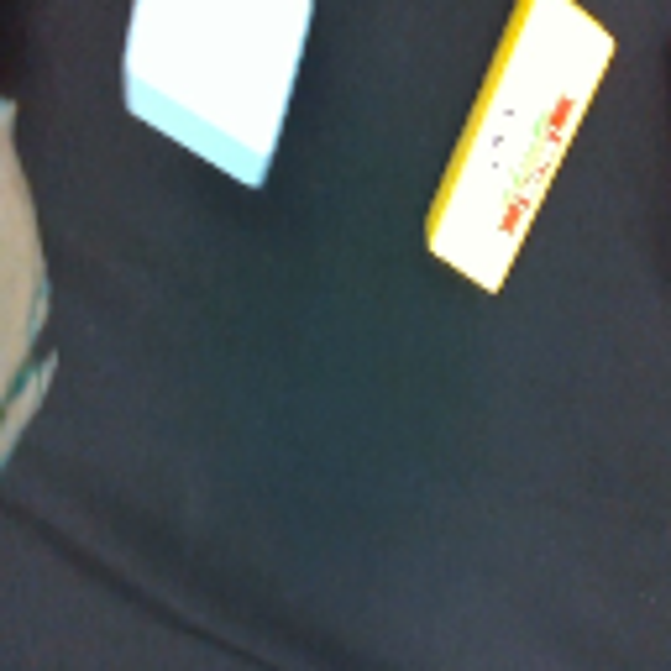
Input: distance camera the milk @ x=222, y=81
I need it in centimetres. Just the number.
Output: 20.5
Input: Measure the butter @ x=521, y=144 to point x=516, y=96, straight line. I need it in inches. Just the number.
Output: 0.6
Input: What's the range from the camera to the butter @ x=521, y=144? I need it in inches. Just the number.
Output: 10.3
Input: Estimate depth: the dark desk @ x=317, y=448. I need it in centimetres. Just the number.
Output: 33.3
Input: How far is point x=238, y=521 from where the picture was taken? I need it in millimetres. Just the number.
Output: 349
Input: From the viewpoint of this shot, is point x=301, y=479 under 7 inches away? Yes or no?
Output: No
